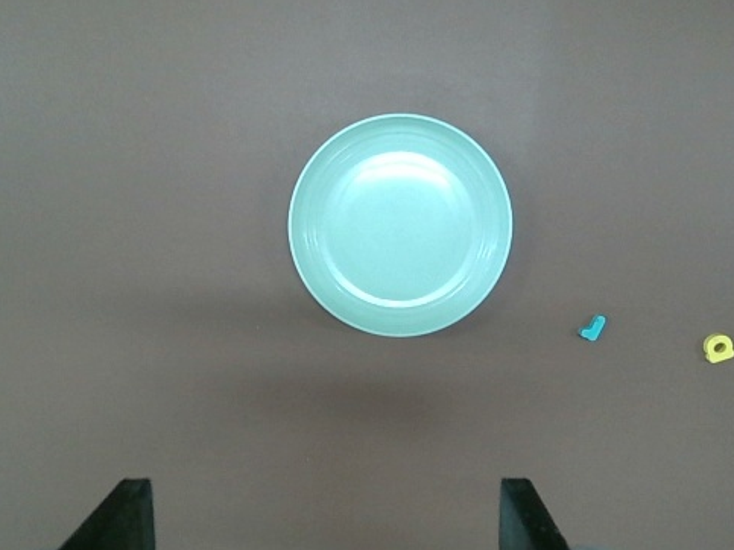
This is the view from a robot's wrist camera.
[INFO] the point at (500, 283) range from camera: 55.1 cm
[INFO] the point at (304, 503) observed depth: 57.9 cm
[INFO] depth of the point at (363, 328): 53.3 cm
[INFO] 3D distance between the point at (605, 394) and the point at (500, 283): 15.0 cm
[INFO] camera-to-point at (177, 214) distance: 54.2 cm
